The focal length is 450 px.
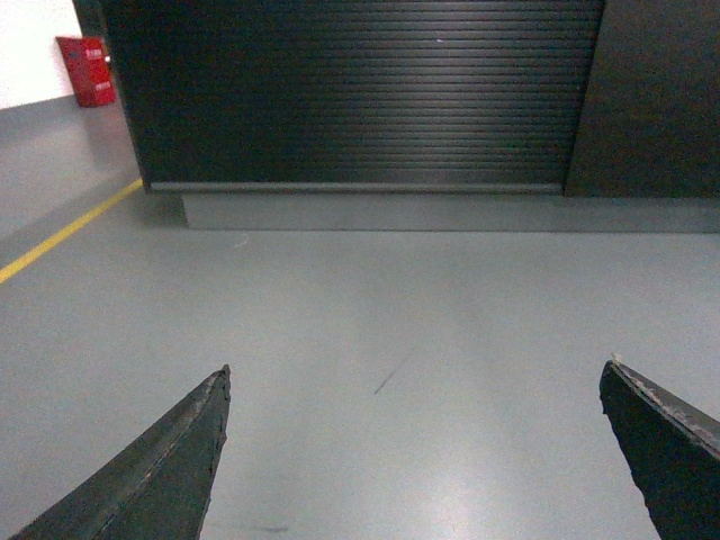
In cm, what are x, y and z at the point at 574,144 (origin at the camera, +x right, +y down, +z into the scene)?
(60.3, -39.4, 131.1)

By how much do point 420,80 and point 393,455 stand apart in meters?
0.989

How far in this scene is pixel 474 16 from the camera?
45.81 inches

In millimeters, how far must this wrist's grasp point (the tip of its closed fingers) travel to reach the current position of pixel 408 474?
706

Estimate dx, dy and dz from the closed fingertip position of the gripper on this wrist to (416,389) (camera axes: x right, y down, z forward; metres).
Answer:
(0.090, 0.201, 0.808)

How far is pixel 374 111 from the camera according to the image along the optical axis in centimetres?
130.6

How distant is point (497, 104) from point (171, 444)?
136.9 centimetres

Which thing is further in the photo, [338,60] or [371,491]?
[338,60]

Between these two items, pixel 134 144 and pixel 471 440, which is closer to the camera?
pixel 471 440

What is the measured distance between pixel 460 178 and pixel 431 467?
92.2 cm

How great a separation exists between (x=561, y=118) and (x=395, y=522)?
3.761ft

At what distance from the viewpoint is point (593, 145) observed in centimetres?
129.2

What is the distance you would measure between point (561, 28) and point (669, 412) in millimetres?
1356

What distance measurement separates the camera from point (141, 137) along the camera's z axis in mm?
1405

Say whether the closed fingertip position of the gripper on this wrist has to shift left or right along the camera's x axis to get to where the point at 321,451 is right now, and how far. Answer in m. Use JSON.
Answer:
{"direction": "left", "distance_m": 0.090}

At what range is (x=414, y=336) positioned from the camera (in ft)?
3.512

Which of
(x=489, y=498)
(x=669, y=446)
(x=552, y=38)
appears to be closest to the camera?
(x=669, y=446)

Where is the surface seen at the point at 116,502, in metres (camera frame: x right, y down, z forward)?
(-0.036, 0.032, 0.065)

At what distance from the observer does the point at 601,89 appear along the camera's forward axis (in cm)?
121.5

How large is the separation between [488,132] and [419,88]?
0.793 ft

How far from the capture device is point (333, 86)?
4.183 ft

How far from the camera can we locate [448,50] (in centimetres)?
120.9

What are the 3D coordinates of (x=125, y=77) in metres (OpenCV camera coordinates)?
(-0.702, -0.587, 1.297)

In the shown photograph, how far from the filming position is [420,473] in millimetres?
741

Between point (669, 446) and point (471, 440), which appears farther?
point (471, 440)

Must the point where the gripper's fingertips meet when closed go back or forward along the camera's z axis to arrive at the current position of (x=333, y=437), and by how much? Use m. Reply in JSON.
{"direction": "forward", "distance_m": 0.705}

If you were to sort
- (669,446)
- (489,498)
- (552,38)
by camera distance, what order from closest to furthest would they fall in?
(669,446) → (489,498) → (552,38)
